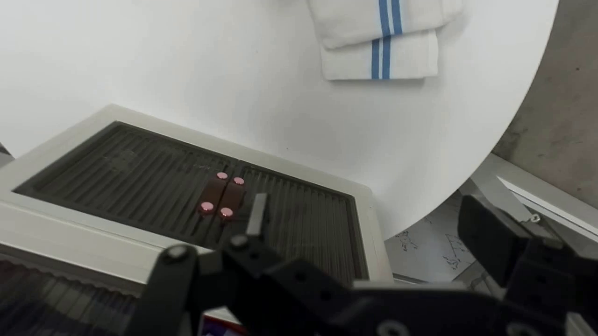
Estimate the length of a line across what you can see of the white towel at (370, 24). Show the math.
Real size ≈ 16.4 cm
Edge pixels: (314, 24), (444, 24)
Apparent size = 444 - 314 = 130 px
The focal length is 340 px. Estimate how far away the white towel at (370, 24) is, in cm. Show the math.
Distance = focal length · real size / apparent size = 340 · 16.4 / 130 = 42.9 cm
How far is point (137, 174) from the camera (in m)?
0.44
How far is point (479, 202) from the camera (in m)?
0.14
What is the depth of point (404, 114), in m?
0.55
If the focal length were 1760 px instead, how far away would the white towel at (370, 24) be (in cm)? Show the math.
Distance = focal length · real size / apparent size = 1760 · 16.4 / 130 = 222.0 cm
